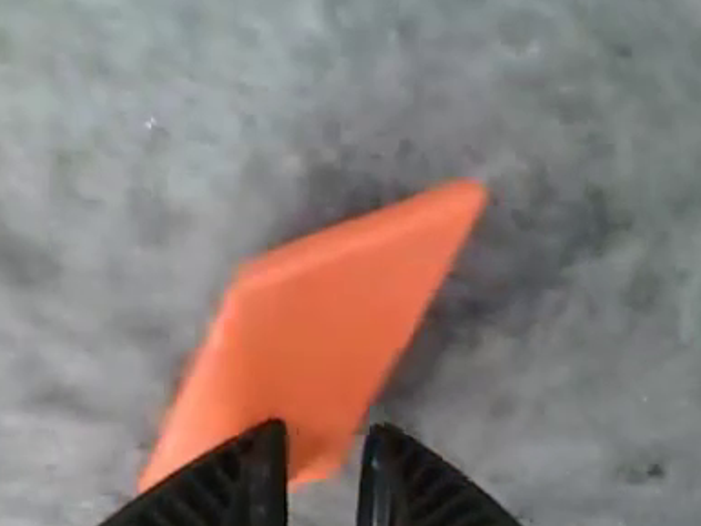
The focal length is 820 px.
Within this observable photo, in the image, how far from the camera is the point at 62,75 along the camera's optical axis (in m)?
0.11

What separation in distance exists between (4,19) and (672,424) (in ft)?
0.36

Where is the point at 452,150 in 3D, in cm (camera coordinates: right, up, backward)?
(1.4, 1.5, -11.2)

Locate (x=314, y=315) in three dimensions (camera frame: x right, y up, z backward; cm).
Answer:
(-0.5, -0.7, -10.9)

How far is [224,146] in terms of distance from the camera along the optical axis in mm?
113

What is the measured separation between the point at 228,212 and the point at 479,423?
49 millimetres

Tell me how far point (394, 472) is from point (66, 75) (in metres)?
0.07

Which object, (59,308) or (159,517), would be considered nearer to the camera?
(159,517)

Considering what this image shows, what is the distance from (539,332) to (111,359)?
0.06m

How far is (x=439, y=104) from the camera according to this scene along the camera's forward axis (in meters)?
0.11

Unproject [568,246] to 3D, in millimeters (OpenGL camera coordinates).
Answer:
(31, 2, -116)

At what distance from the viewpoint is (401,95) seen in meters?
0.11

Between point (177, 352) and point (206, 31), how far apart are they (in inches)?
1.79

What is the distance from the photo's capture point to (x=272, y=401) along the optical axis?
116 millimetres

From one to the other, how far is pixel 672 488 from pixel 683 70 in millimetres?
62

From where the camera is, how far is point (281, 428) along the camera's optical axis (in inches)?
4.58

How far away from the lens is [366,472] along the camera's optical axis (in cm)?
11.6

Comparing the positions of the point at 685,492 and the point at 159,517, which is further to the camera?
the point at 685,492

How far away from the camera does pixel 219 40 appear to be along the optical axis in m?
0.11

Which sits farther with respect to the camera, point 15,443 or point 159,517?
point 15,443

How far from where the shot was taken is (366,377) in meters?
0.11
